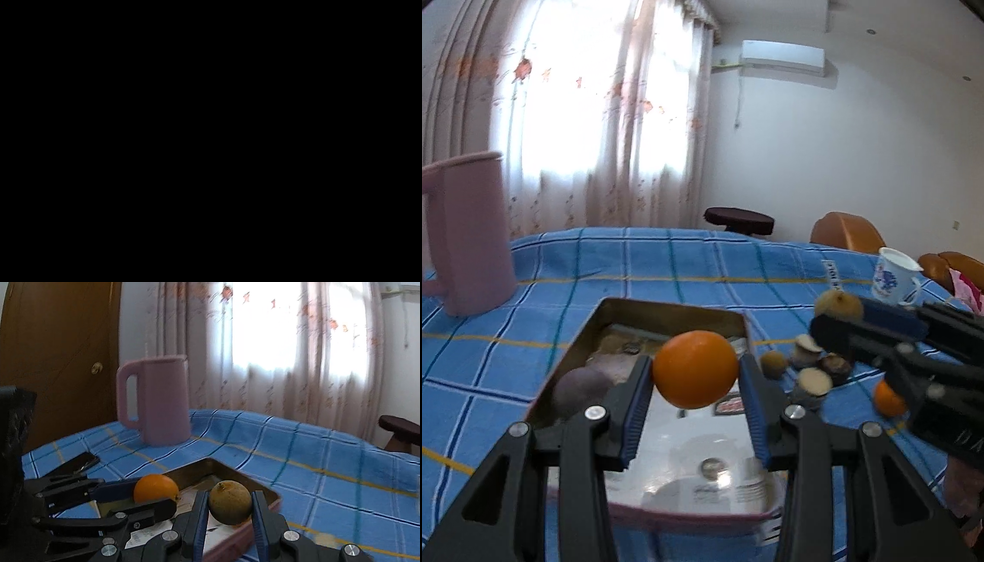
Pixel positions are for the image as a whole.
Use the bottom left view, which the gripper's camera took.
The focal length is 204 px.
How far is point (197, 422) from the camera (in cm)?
57.6
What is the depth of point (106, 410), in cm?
101.0
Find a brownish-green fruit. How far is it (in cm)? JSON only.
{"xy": [231, 502], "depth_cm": 10.6}
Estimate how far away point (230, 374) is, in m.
1.141
